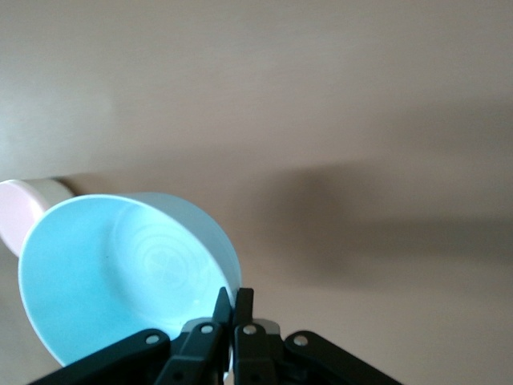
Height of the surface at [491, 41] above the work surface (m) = 0.00
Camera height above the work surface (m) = 0.26
